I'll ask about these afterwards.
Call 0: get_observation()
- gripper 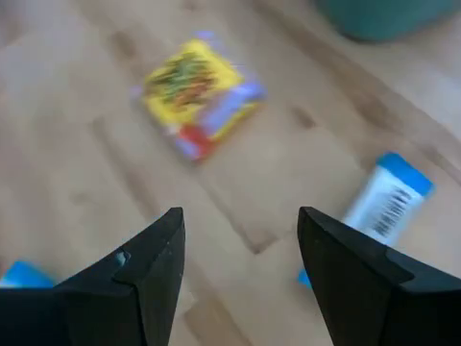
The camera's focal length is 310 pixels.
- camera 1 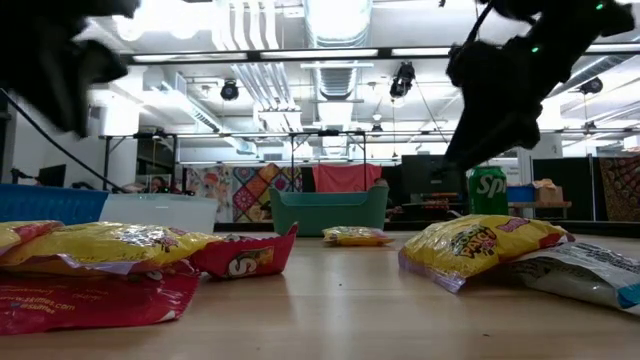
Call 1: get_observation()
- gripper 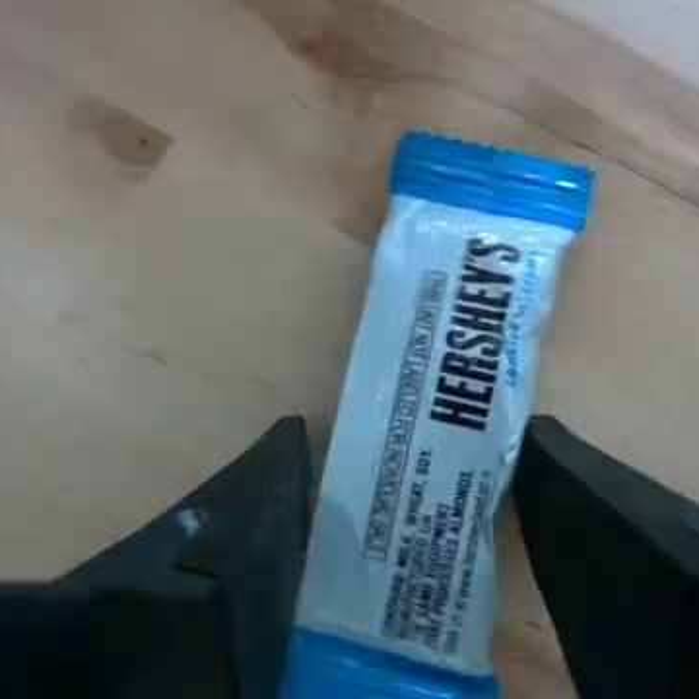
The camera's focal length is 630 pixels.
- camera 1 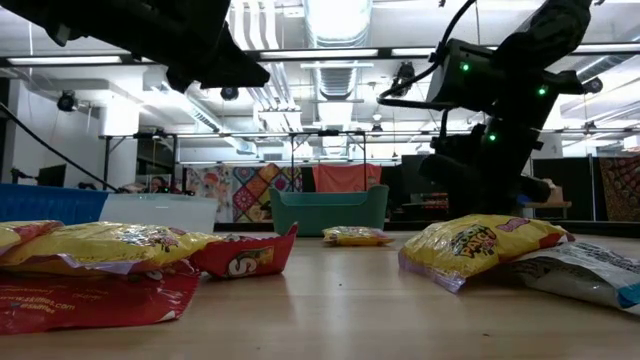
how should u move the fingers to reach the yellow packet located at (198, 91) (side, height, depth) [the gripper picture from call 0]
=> 2.6 cm to the left, 3.1 cm up, 12.7 cm forward
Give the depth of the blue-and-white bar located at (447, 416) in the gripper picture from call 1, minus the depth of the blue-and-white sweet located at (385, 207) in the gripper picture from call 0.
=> -8.1 cm
